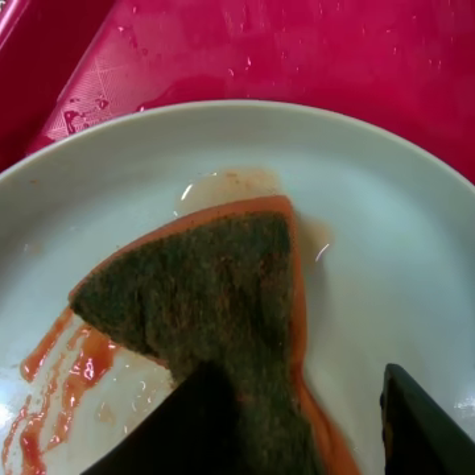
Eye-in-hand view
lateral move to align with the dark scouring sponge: Left: 2.6 cm.
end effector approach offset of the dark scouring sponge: 2.0 cm.
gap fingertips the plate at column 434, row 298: 5.4 cm.
